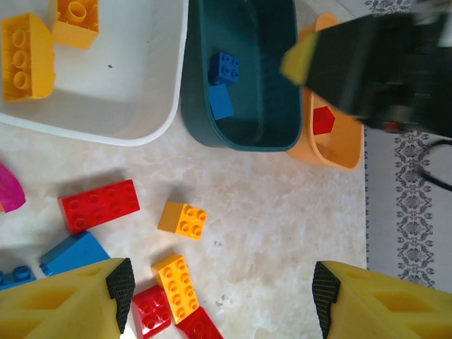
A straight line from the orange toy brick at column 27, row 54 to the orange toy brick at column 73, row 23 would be 43mm long.
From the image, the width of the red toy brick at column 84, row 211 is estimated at 31mm.
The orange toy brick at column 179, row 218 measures 30mm across.
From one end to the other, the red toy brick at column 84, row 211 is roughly 63mm.
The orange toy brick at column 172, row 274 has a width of 30mm.
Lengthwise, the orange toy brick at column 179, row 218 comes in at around 47mm.
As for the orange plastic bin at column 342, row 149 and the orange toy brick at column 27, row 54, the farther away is the orange plastic bin.
